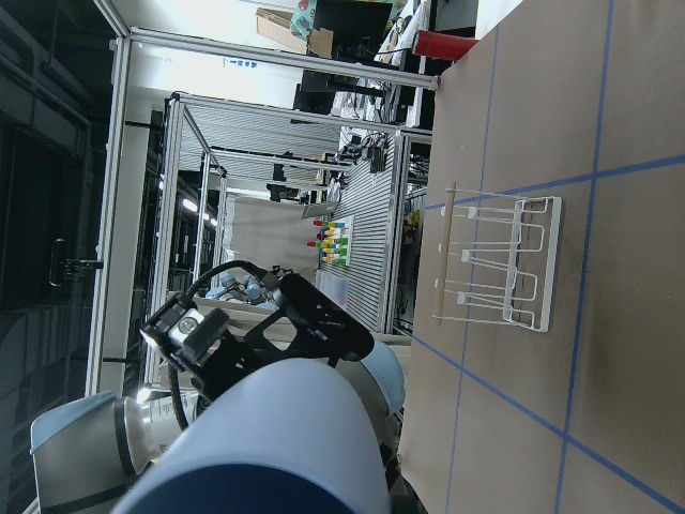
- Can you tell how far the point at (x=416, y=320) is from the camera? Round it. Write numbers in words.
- one hundred fifty-one centimetres
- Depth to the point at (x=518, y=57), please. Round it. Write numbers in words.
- one hundred one centimetres
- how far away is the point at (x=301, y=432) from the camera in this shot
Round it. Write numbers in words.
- fourteen centimetres
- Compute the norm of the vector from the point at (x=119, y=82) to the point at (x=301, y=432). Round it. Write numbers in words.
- one hundred sixty-four centimetres
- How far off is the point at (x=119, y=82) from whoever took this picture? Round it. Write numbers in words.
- one hundred fifty-two centimetres
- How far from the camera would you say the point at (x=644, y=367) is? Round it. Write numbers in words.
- sixty-one centimetres
